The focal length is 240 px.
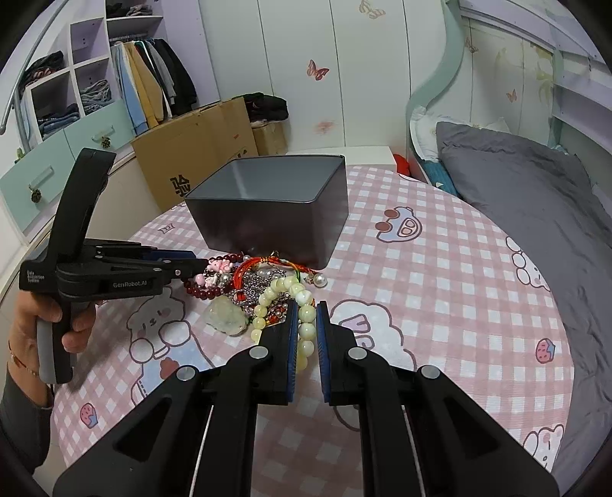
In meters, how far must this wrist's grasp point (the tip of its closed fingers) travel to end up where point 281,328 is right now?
0.04

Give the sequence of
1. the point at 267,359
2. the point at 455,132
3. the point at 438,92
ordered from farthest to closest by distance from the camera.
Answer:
the point at 438,92 > the point at 455,132 > the point at 267,359

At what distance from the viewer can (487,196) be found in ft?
1.92

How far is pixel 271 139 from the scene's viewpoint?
1134 millimetres

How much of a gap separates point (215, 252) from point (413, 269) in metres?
0.20

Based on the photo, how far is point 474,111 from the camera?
3.107 feet

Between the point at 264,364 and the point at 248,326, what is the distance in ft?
0.34

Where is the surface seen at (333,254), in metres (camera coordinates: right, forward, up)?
(0.026, 0.216, -0.005)

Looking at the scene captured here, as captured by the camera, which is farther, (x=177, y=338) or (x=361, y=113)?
(x=361, y=113)

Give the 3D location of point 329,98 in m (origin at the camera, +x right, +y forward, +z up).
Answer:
(0.138, 1.138, 0.859)

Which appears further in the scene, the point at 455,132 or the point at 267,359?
the point at 455,132

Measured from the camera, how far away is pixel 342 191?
0.22 m

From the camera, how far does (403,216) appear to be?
0.798 feet

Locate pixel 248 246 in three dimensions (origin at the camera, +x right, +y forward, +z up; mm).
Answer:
(-53, 219, 4)

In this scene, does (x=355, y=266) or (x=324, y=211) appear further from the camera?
(x=355, y=266)

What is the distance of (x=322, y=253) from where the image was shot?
0.20m

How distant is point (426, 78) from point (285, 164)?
51.13 inches

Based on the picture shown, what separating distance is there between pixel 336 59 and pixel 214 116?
78.6 centimetres

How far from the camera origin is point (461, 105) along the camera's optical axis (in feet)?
3.13

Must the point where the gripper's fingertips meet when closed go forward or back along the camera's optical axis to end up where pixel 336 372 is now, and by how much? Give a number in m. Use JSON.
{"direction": "back", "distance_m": 0.055}

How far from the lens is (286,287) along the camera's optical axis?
5.71 inches

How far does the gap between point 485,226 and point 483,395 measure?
7.43 inches

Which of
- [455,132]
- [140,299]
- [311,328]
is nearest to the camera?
[311,328]

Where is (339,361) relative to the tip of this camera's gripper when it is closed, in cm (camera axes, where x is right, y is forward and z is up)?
(1.1, -5.1, -0.4)

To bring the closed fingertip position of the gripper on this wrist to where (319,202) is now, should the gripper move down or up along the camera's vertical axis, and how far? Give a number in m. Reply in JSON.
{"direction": "up", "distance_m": 0.071}

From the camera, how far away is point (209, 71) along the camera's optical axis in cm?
103.1

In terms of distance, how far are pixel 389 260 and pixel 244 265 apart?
0.421 feet
